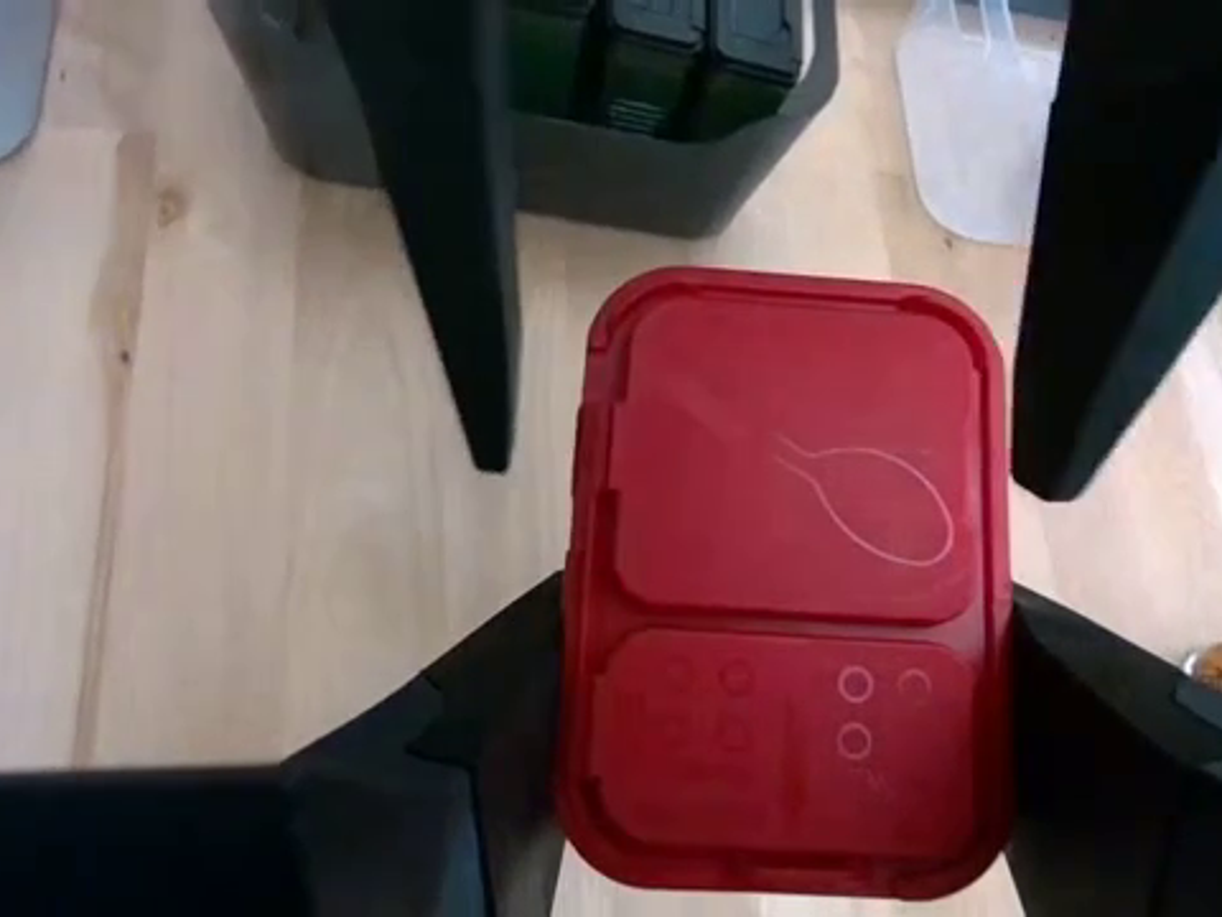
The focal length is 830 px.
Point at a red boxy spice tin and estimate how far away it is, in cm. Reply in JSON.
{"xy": [793, 587], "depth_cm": 8.4}
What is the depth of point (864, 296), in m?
0.09
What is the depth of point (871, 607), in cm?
8.4
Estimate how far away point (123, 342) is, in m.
0.26
